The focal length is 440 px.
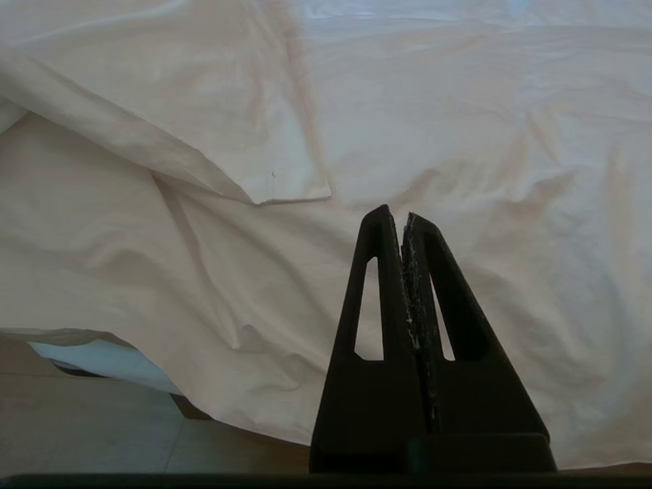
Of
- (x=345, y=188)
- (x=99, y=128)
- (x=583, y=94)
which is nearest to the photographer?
(x=99, y=128)

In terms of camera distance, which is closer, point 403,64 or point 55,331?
point 55,331

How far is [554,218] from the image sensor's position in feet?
1.128

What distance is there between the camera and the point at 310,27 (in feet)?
1.951

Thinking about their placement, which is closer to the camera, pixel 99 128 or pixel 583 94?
pixel 99 128

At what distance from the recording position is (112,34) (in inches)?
14.37

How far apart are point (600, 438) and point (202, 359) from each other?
0.345 meters

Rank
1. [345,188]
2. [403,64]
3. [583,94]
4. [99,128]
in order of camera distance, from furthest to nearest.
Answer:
[403,64] → [583,94] → [345,188] → [99,128]

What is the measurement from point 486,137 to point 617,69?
208mm

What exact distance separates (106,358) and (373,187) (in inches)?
12.18

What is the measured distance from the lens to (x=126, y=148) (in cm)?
32.3

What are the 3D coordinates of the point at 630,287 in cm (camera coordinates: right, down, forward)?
(23.9, 3.4, 32.1)

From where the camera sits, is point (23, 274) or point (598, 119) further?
point (598, 119)

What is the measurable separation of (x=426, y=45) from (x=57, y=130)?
39.9 centimetres

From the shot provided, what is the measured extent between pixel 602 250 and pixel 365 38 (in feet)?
1.253

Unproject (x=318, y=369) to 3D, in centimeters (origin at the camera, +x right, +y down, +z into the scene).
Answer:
(-0.6, 9.9, 35.2)

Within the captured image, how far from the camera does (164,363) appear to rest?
14.11 inches

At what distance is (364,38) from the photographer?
54.9 cm

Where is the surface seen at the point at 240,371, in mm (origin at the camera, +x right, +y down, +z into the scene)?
(-67, 100, 356)

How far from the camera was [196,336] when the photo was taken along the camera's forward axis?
0.368 metres

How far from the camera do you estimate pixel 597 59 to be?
46.2cm

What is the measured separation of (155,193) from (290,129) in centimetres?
12.5

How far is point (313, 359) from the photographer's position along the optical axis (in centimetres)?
35.4
